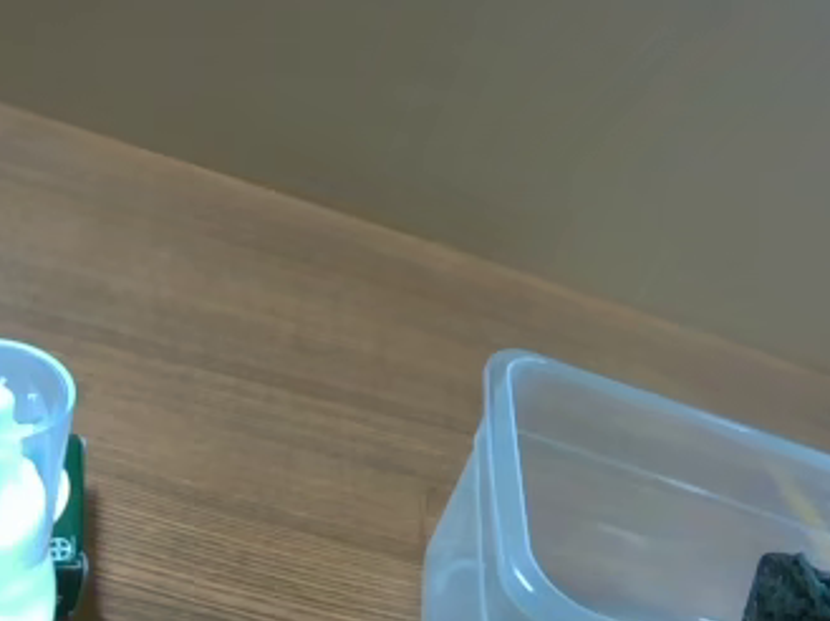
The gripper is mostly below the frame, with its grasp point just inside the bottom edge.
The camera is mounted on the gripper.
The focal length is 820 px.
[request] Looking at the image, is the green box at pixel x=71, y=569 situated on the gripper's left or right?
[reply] Left
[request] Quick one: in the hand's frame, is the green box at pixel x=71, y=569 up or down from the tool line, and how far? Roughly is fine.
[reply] Down 5 in
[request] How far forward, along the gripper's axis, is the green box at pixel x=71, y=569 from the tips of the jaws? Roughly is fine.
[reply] Approximately 5 in
